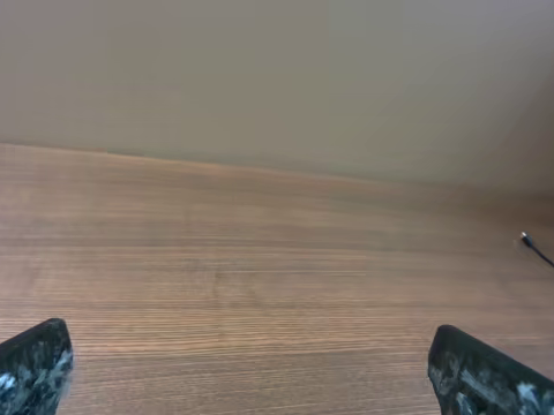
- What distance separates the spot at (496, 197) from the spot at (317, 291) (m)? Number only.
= 0.573
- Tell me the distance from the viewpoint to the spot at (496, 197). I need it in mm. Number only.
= 786
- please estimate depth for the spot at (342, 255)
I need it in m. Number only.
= 0.468
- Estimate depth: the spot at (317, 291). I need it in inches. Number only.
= 15.6
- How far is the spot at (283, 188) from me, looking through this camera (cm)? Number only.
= 59.9
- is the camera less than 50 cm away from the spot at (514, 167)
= no
